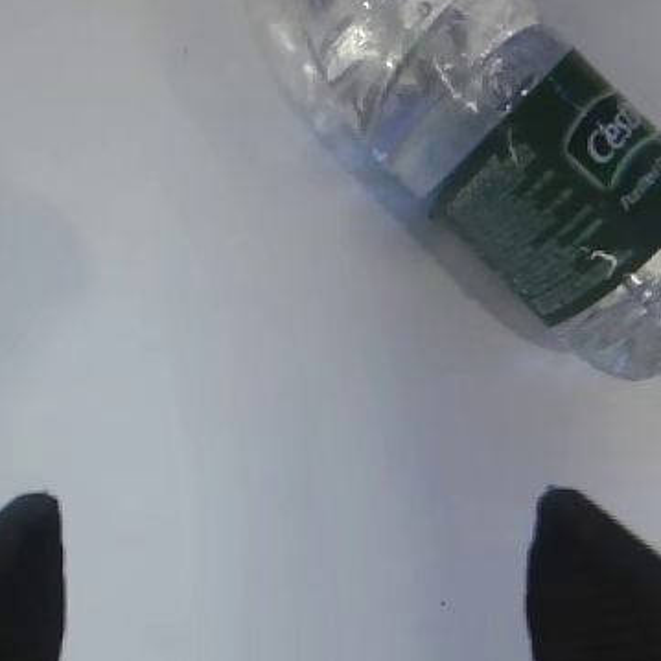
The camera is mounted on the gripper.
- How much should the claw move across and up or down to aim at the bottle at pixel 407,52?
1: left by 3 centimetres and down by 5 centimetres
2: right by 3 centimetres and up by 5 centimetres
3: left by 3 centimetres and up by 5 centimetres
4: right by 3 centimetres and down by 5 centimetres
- 2
